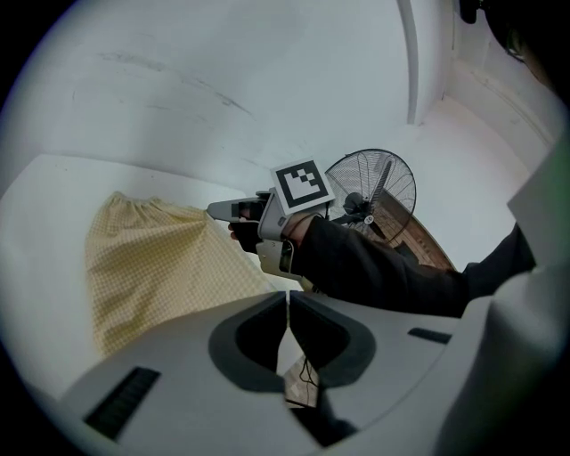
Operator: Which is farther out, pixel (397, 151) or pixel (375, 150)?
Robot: pixel (397, 151)
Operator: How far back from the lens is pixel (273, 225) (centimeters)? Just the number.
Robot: 16.0
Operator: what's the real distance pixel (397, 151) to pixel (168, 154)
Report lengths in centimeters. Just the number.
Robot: 207.5
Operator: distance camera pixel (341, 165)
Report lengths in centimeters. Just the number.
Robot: 62.6
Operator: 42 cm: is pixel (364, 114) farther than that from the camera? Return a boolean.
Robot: True
